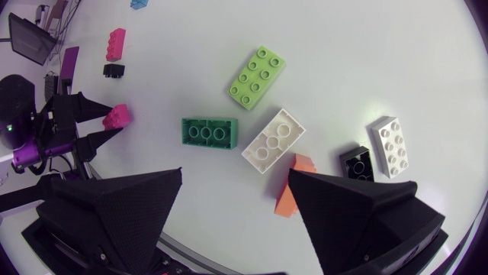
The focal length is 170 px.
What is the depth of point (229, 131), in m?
0.189
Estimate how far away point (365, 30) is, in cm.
13.8
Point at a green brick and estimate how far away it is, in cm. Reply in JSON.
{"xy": [207, 131], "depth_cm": 19.6}
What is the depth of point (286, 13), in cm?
16.6
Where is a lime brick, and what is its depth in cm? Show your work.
Location: (258, 74)
Edge pixels: (237, 102), (274, 53)
Size in pixels = sqrt((274 - 237)^2 + (102 - 53)^2) = 61 px
Real size: about 6.3 cm
Distance = focal length * real size / size in pixels = 170 * 6.3 / 61 = 17.6 cm
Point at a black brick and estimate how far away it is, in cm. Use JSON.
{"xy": [357, 162], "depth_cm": 14.3}
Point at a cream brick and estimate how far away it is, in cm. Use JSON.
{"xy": [273, 141], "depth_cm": 16.9}
